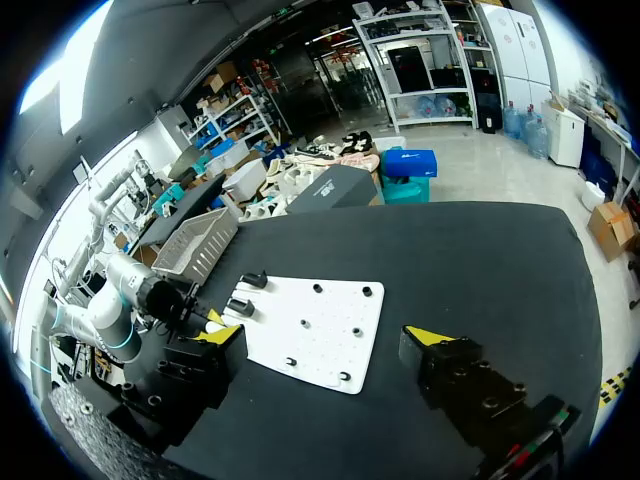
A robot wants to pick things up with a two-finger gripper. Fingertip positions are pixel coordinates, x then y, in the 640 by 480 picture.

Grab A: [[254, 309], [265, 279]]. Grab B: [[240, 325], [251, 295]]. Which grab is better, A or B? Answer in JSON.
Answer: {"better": "B", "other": "finger_hits_object"}

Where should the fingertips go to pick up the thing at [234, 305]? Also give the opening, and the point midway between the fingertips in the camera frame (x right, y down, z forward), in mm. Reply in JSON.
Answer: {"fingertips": [[237, 324], [251, 295]], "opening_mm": 62, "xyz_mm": [-144, 107, 355]}

